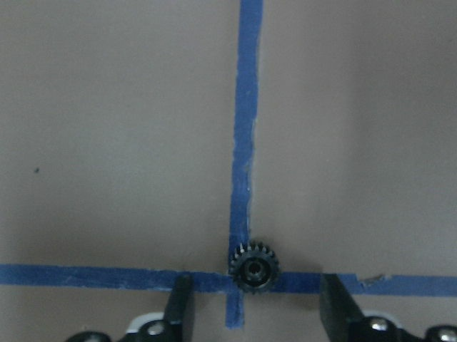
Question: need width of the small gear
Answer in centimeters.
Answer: 2.3

